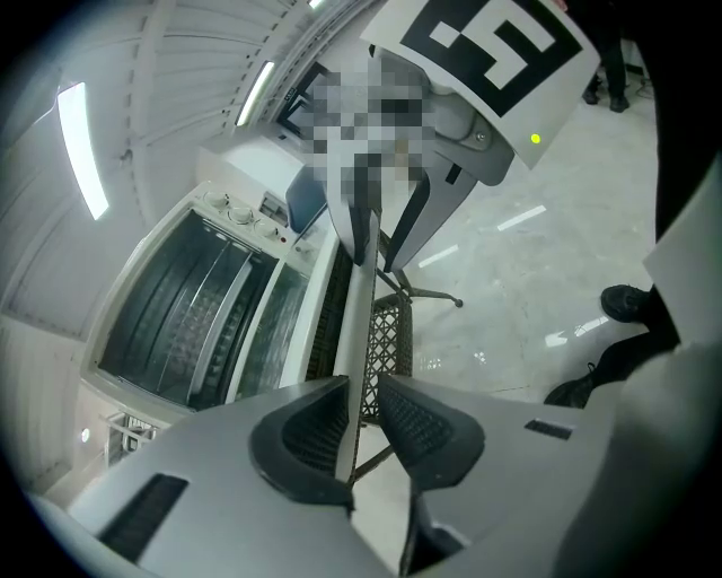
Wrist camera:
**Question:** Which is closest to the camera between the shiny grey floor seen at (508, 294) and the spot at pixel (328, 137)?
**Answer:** The closer one is the spot at pixel (328, 137).

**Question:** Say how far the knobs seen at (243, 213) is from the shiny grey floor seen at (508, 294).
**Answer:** 0.810 m

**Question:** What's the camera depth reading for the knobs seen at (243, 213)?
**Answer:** It's about 0.280 m away.

